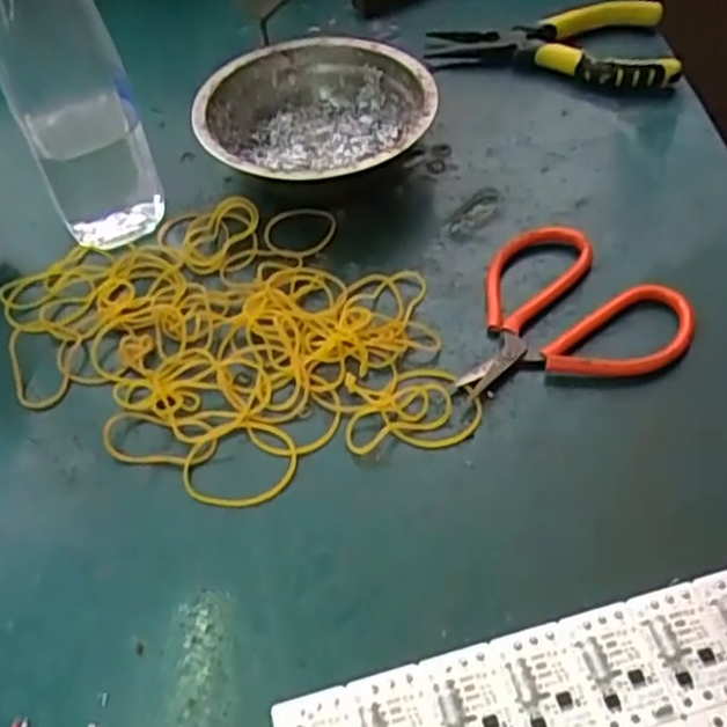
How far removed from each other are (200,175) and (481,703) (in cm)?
30.8

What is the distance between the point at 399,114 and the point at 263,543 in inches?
9.86

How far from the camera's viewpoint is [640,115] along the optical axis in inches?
17.12

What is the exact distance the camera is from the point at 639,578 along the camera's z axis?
277 mm

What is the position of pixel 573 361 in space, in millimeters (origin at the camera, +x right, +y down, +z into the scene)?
(90, -1, 330)

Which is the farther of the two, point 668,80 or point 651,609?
point 668,80

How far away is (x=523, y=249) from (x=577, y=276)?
0.031m

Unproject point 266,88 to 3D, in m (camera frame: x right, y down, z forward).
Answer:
(-0.055, -0.157, 0.439)

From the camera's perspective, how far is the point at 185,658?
26.8 cm

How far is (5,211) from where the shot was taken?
0.409 metres

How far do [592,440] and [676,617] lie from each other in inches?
3.01

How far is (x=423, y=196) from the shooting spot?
417mm

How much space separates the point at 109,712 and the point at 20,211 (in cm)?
26.7

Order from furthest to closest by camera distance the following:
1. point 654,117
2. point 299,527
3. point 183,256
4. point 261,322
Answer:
point 654,117
point 183,256
point 261,322
point 299,527

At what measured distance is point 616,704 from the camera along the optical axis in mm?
250

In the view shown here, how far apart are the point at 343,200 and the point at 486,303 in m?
0.099

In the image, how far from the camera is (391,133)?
42.6 cm

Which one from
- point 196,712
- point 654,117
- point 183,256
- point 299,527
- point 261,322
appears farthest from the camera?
point 654,117

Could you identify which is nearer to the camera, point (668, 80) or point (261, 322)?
point (261, 322)

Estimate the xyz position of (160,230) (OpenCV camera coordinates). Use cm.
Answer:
(-10.8, -7.0, 40.8)

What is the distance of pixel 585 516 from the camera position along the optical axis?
0.971 ft

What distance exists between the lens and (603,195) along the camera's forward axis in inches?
15.82
